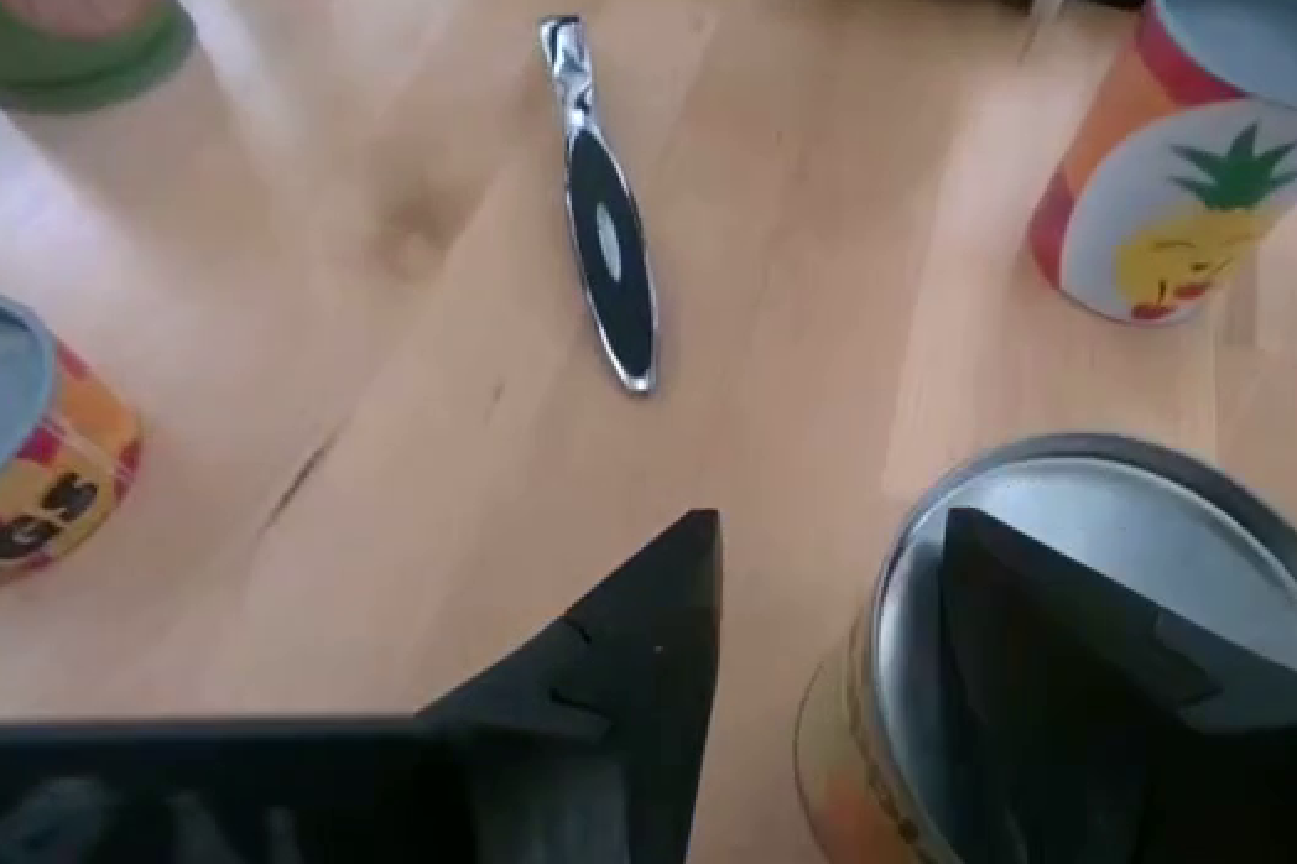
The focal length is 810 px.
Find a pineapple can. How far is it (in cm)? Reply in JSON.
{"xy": [1214, 137], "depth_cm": 19.1}
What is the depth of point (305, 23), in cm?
29.2
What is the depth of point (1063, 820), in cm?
7.6
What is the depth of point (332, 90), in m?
0.28
